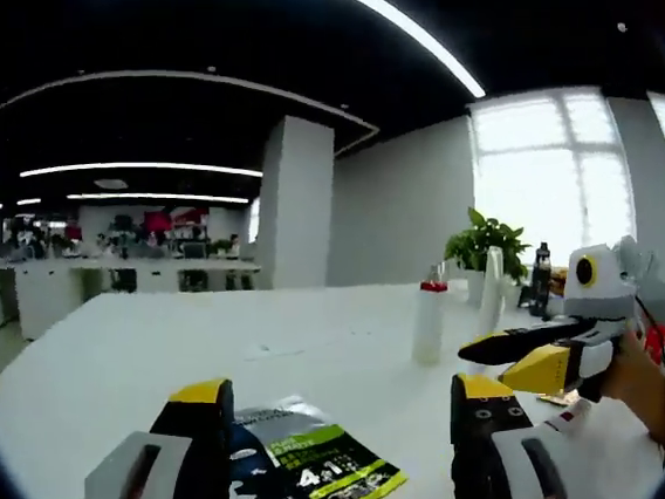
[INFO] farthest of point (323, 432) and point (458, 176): point (458, 176)
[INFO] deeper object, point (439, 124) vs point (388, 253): point (388, 253)
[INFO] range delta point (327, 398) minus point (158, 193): -13.0 feet
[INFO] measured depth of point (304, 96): 7.9 feet
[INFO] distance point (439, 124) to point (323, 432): 10.3 feet
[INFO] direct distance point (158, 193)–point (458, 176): 17.5 feet
